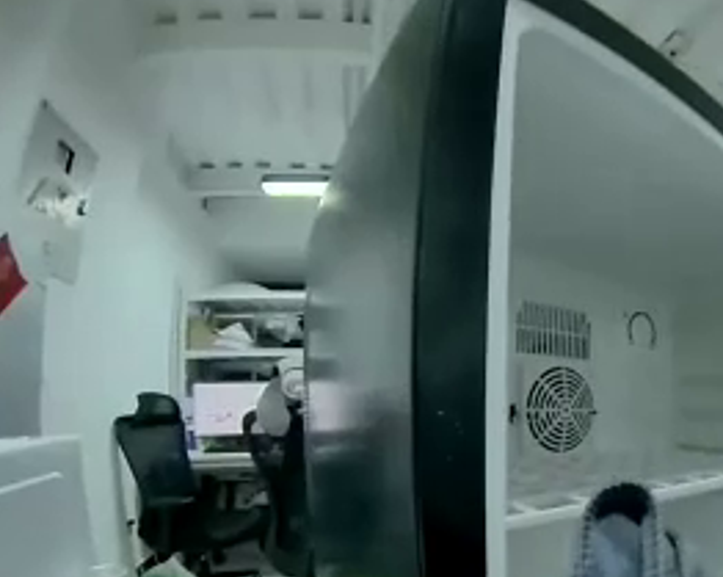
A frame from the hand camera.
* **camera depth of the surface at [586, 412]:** 34.4 cm
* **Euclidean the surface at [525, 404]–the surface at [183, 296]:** 365.1 cm
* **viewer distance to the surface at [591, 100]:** 17.5 cm
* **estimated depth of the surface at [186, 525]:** 219.3 cm
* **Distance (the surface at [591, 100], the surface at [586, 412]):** 28.7 cm
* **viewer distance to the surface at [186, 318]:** 359.6 cm
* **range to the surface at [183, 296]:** 363.8 cm
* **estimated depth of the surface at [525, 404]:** 33.4 cm
